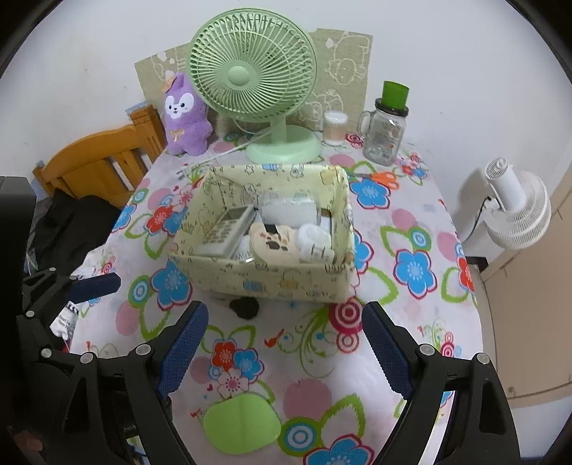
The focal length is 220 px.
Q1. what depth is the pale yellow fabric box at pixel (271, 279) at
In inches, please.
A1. 8.6 inches

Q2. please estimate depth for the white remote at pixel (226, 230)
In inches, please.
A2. 11.1 inches

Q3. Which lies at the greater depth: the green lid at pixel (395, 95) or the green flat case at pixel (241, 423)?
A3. the green lid

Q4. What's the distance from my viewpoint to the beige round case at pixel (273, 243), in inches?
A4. 11.4 inches

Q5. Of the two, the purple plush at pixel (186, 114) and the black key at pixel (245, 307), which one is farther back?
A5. the purple plush

